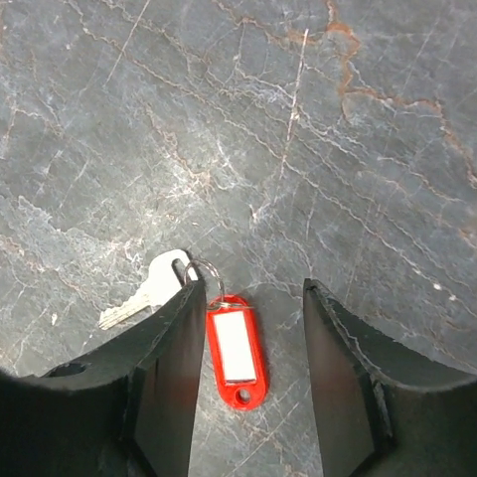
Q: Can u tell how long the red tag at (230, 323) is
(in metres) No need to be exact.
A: Approximately 0.05 m.
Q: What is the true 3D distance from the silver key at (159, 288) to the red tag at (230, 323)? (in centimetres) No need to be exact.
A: Approximately 4 cm.
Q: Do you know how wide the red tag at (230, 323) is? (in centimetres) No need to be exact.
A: Approximately 2 cm.
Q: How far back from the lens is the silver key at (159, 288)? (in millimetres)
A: Approximately 189 mm.
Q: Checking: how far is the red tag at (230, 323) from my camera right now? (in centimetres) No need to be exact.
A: Approximately 18 cm.
